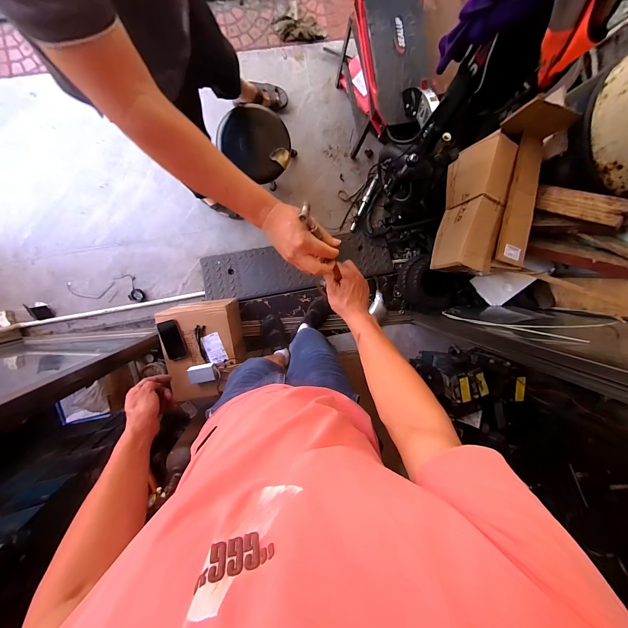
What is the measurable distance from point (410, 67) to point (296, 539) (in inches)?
54.10

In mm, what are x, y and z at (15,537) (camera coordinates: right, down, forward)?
(-796, 596, 723)

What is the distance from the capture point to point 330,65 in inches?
53.63

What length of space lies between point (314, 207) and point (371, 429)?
1.197 m

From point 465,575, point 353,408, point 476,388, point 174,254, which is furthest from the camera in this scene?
point 174,254

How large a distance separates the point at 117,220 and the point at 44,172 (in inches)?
13.71

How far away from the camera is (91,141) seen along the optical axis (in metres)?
1.291

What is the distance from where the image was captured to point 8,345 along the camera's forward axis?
1289mm

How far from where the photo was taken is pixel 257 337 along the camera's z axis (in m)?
1.409

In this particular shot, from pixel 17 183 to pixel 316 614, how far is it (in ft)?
6.436

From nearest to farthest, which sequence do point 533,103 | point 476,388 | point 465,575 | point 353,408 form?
point 465,575, point 353,408, point 533,103, point 476,388

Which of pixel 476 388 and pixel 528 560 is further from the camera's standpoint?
pixel 476 388

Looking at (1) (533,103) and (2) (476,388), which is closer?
(1) (533,103)

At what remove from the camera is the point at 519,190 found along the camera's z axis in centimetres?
106.0

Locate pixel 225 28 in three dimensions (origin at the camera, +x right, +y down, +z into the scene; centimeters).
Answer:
(-42.0, -134.7, 128.1)

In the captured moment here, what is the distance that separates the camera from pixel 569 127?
3.354 ft

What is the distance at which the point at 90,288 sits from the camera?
4.413ft

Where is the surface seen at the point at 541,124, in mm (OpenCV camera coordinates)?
(848, -707, 1011)

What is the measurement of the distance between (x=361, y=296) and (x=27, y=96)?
1854 mm

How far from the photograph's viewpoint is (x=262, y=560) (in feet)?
0.628

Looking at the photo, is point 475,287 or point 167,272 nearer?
point 475,287

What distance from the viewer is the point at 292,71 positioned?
4.365 ft

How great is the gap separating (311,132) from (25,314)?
170.6 cm
